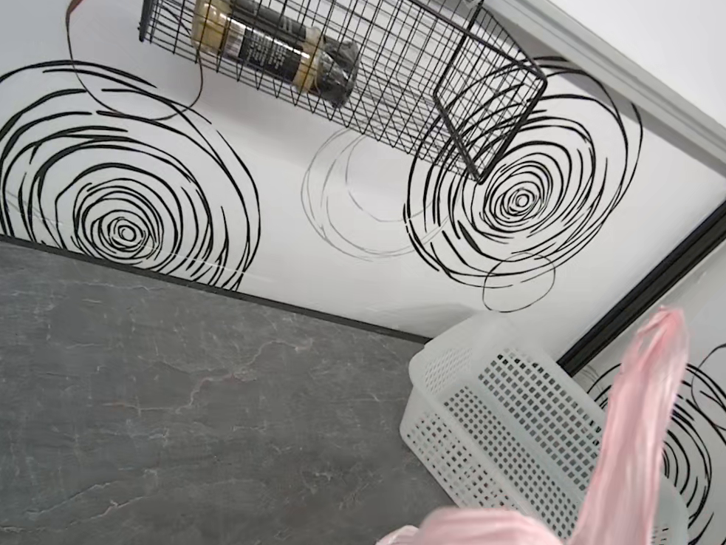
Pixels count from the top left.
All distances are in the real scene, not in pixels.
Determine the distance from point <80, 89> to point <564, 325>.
Straight line: 77.1 centimetres.
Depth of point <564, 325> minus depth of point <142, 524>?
46.9 centimetres more distance.
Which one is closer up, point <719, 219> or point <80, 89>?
Point <80, 89> is closest.
